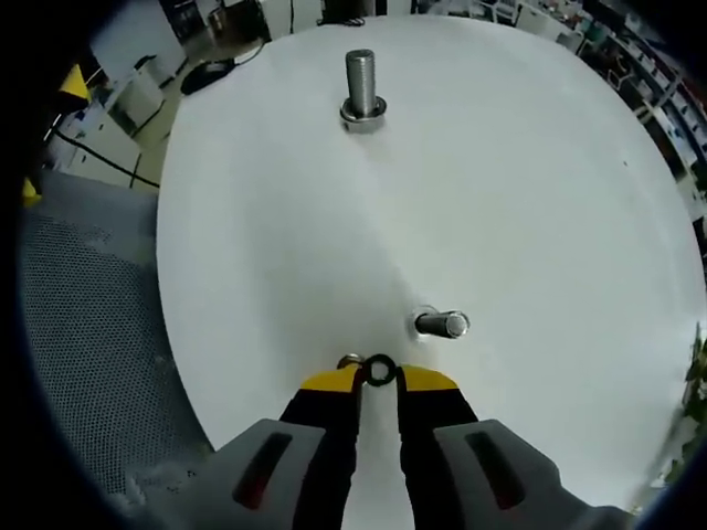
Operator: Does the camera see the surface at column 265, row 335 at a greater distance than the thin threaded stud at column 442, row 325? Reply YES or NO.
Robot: YES.
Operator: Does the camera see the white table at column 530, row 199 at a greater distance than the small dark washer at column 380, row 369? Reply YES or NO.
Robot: YES.
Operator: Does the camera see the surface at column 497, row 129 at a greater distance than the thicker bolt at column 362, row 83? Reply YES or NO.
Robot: YES.
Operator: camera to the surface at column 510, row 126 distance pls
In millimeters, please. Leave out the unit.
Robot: 168
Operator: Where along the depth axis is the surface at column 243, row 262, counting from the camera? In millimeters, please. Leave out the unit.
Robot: 142
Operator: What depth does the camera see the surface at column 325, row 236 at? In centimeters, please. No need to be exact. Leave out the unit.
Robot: 14
